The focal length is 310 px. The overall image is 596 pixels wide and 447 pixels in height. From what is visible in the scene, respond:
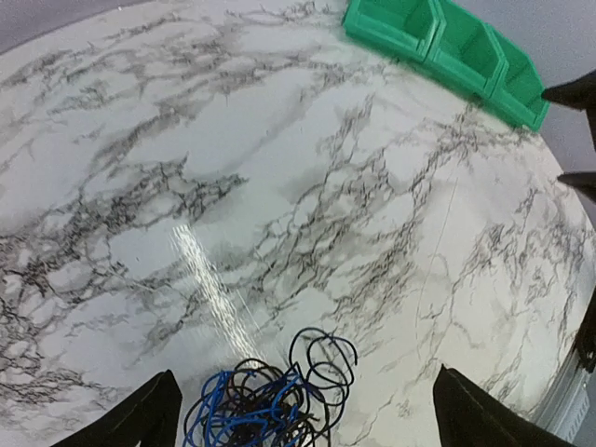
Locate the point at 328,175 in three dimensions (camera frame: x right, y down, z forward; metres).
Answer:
(0.022, -0.050, 0.284)

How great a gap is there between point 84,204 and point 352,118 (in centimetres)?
27.3

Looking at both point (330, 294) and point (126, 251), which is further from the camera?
point (330, 294)

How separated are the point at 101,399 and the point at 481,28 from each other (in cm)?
69.4

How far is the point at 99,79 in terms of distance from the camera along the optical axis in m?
0.25

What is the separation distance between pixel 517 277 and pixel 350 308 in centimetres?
22.9

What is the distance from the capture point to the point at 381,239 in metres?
0.28

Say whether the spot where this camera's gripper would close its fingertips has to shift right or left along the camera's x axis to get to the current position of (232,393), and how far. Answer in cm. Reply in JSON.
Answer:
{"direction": "left", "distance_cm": 5.0}

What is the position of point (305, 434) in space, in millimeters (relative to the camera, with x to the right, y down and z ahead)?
(1, 149, 196)

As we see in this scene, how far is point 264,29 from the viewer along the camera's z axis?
34.2 cm

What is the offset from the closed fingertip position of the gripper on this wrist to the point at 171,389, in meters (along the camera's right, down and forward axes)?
(-0.045, 0.000, -0.003)

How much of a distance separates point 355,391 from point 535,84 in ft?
1.85

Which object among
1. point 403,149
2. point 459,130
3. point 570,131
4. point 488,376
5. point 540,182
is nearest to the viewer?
point 488,376

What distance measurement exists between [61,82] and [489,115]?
22.98 inches

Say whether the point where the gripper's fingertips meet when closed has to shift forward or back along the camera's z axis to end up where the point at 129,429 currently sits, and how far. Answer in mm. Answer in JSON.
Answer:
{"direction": "back", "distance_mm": 31}

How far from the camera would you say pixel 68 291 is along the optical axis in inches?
7.32

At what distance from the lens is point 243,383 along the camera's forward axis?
0.658ft

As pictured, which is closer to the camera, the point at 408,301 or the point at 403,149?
the point at 408,301

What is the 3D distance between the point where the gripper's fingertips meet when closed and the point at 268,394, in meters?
0.12

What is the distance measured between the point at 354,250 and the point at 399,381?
119 mm

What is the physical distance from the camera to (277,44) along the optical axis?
33.6cm

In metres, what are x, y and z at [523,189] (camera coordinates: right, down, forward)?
(0.321, -0.059, 0.380)

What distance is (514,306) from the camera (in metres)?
0.30

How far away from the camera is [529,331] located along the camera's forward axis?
293 mm

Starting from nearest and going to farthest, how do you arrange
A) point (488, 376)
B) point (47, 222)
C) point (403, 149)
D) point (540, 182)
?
1. point (47, 222)
2. point (488, 376)
3. point (403, 149)
4. point (540, 182)

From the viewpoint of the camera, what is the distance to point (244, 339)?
21.4 cm
